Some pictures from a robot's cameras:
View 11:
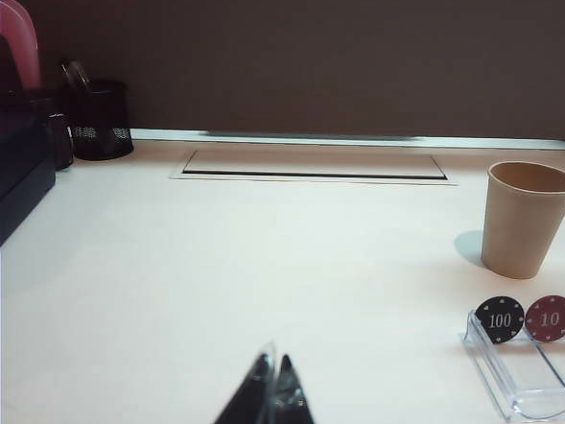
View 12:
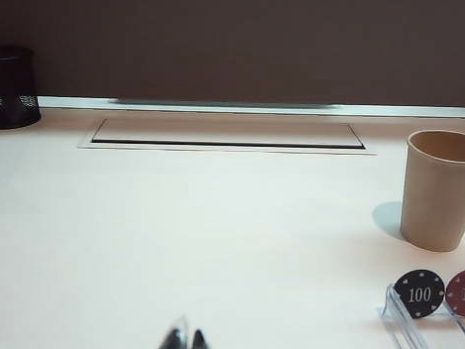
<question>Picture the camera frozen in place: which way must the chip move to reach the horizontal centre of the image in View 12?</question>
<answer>Left.</answer>
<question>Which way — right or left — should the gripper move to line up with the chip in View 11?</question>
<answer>Right.</answer>
